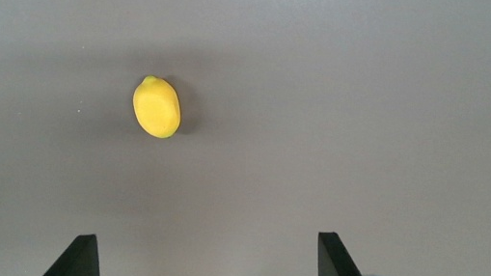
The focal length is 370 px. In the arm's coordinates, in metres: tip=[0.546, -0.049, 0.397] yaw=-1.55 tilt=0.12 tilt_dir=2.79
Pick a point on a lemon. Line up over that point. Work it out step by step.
Lemon: at (156, 101)
Going straight down, the gripper lands at: (234, 82)
Gap right in the picture ≈ -0.105 m
Gap up in the picture ≈ -0.017 m
Picture right, in the arm's axes = (cos(yaw), sin(yaw)) = (cos(-1.55), sin(-1.55)) = (0.021, -1.000)
Picture up, in the arm's axes = (-sin(yaw), cos(yaw)) = (1.000, 0.021)
Move = gap right · picture right + gap up · picture up = -0.105 · (0.021, -1.000) + (-0.017) · (1.000, 0.021) = (-0.019, 0.105) m
Target = tip + move = (0.546, -0.049) + (-0.019, 0.105) = (0.527, 0.056) m
Length of the move = √((-0.019)² + 0.105²) = 0.107 m
Lined up before moving (within 0.02 m)? 0.107 ≥ 0.02, so no
